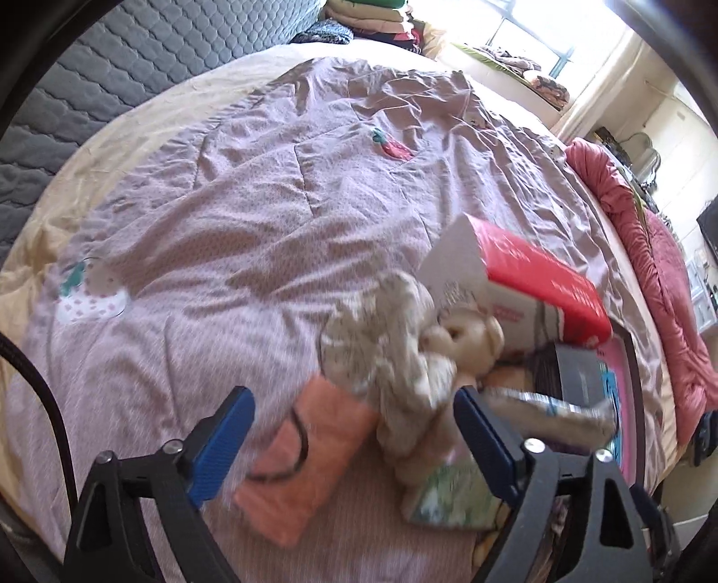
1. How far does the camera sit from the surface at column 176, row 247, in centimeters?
16.8
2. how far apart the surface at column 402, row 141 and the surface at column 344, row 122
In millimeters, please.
91
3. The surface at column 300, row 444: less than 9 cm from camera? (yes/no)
No.
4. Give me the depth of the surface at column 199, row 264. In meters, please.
0.176
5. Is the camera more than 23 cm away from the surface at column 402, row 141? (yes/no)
Yes.
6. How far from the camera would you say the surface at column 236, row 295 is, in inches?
7.0
